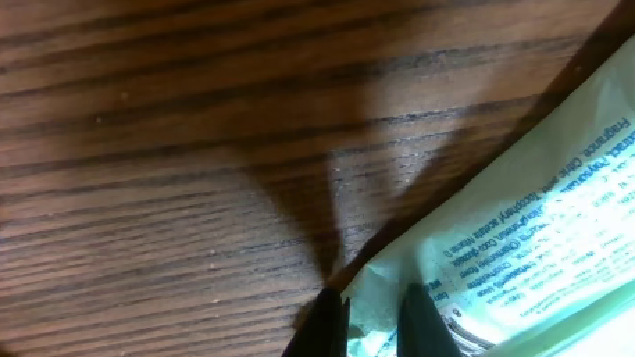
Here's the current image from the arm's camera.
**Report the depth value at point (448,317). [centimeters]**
9.8

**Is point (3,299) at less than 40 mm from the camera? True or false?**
false

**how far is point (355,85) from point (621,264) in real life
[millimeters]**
67

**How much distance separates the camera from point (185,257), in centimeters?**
9.8

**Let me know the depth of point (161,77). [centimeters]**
7.5

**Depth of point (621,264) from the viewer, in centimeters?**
8.7

